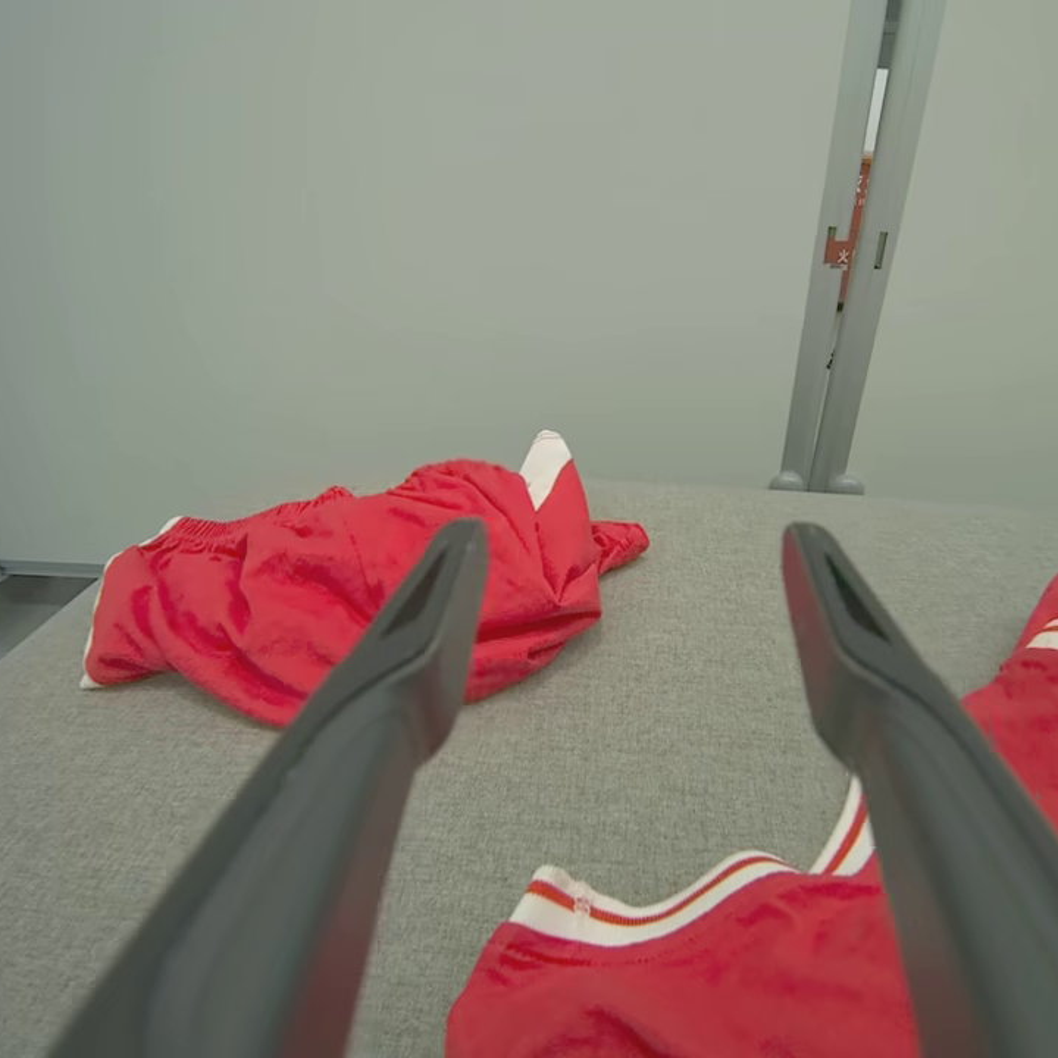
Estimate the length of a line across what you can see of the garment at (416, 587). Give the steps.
Actual size ≈ 25.3 cm
Opposite edges: (83, 666), (645, 534)
Size in pixels = √((645 − 83)² + (666 − 534)²) = 577 px
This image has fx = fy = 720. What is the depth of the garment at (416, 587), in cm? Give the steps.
Depth = focal length × actual size / size in pixels = 720 × 25.3 / 577 = 31.6 cm
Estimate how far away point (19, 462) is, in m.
0.80
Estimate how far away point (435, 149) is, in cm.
65.5
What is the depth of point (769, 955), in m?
0.17
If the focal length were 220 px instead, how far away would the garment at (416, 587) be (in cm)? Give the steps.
Depth = focal length × actual size / size in pixels = 220 × 25.3 / 577 = 9.6 cm
